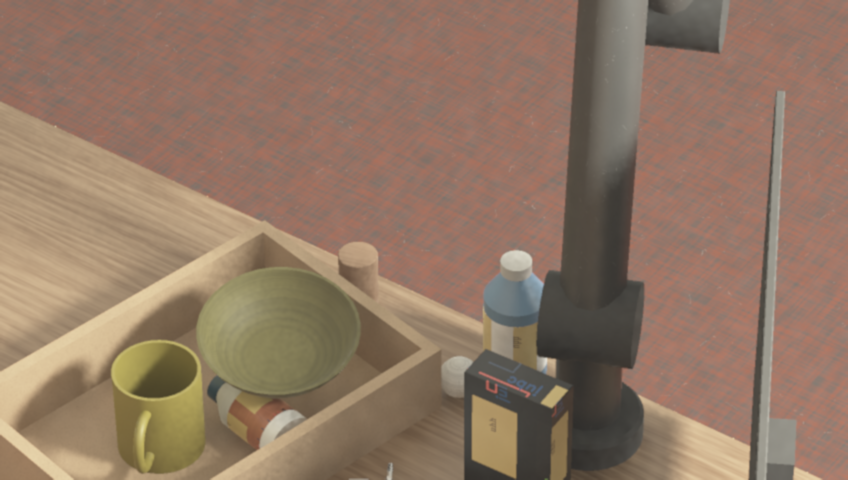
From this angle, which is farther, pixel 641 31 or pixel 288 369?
pixel 288 369

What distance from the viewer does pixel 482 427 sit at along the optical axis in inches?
125.99

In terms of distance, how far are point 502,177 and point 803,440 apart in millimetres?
645

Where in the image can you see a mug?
(158, 406)

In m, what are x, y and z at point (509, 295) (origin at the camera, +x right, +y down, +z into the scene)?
(0.082, 0.053, 3.334)

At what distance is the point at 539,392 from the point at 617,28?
13.24 inches

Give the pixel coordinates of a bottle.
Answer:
(513,311)

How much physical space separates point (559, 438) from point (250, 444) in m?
0.32

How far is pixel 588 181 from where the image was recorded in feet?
10.36

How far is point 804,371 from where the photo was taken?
14.861ft

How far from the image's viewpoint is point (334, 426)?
10.745 ft

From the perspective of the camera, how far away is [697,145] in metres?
4.88

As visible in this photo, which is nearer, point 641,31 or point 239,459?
point 641,31

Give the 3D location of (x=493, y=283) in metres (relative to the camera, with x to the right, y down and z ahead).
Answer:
(0.067, 0.042, 3.350)

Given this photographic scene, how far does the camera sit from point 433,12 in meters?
5.12

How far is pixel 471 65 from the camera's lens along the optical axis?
16.493 ft

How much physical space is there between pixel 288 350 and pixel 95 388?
0.20 metres

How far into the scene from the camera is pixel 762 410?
275.2 centimetres

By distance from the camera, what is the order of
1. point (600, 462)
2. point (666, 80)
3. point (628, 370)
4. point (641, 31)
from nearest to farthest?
1. point (641, 31)
2. point (600, 462)
3. point (628, 370)
4. point (666, 80)
